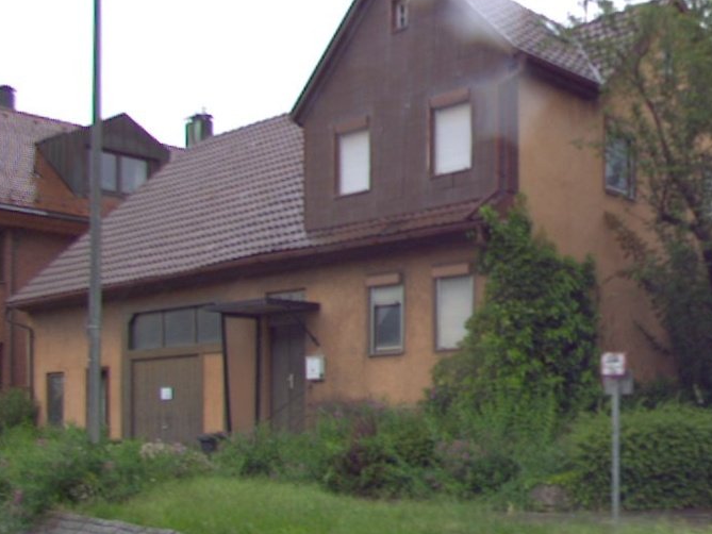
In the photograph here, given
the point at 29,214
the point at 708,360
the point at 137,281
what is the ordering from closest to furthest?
1. the point at 708,360
2. the point at 137,281
3. the point at 29,214

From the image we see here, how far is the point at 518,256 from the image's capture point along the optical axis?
15.8 meters

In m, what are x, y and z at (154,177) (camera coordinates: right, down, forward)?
(-6.01, -2.62, 36.18)

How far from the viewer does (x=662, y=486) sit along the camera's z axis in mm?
12514

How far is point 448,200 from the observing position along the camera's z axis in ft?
55.6

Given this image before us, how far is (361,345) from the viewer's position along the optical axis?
18.3 metres

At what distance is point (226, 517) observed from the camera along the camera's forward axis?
417 inches

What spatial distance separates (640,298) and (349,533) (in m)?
10.5

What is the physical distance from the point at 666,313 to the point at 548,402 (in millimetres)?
3300

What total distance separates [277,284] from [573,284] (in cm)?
617

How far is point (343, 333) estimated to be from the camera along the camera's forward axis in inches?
733

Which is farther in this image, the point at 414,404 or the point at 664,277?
the point at 414,404

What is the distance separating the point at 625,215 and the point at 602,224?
71 centimetres

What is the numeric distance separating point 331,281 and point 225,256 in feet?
9.63

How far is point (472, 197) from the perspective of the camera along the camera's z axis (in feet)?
54.1

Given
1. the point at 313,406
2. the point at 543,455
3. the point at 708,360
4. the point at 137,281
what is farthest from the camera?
the point at 137,281

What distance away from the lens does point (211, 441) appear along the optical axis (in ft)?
67.2

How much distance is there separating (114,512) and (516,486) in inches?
182

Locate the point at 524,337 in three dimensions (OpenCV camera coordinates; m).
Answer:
(2.44, 0.97, 15.50)

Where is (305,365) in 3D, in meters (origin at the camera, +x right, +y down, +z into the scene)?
(-0.83, 1.67, 19.16)

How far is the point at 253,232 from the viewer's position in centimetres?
2169

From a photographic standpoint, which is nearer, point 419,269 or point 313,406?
point 419,269

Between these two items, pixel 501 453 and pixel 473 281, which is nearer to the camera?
pixel 501 453
